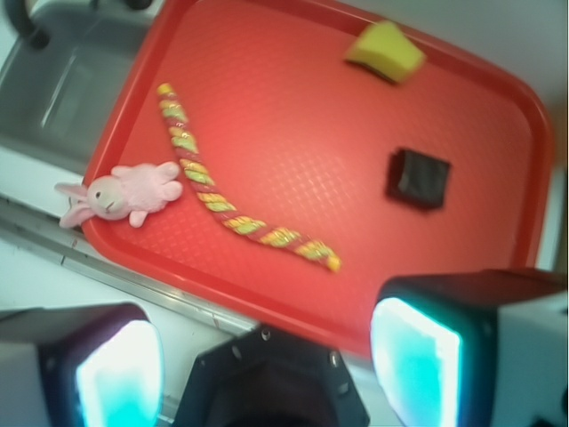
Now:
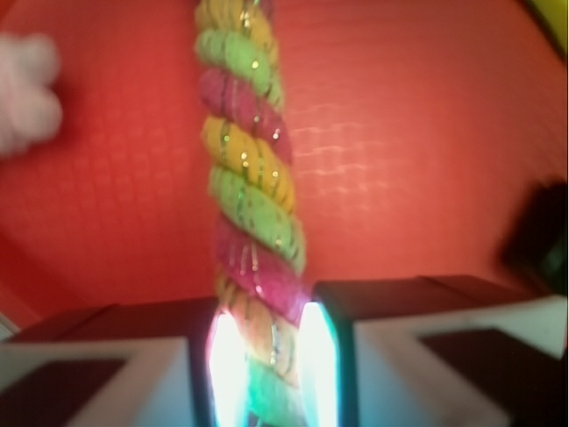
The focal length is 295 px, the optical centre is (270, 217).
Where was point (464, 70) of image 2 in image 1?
[340, 120]
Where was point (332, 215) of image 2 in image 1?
[303, 199]
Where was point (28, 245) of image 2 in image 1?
[171, 253]
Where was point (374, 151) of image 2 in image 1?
[312, 167]
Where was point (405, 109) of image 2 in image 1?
[319, 146]
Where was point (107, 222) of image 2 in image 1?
[206, 231]
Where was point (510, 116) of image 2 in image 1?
[369, 132]
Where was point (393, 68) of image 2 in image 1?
[308, 131]
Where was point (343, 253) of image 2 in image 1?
[313, 214]
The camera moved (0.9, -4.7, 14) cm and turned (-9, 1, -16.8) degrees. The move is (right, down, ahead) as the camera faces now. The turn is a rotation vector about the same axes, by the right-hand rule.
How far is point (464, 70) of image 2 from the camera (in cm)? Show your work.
Match in image 1: (340, 120)
Lens distortion: too large to triangulate
Estimated depth ~ 11.4 cm
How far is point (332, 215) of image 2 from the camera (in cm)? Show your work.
Match in image 1: (303, 199)
Lens distortion: small
Corrected for the turn = (303, 199) rotated by (9, -1, 16.8) degrees = (309, 162)
Shift in y = 162 - 215 = -53 px
Pixels from centre = 162 - 217 = -55 px
Depth = (focal length * move down - pixels from centre * move ahead) / shift = (295 * (-4.7) - (-55) * 14) / (-53) = (-1386.5 - (-770)) / (-53) = -616.5 / (-53) = 11.6 cm
